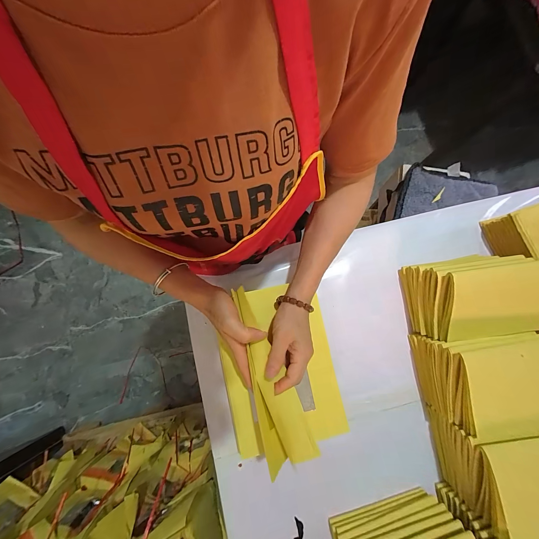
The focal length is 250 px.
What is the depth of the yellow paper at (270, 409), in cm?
32.0
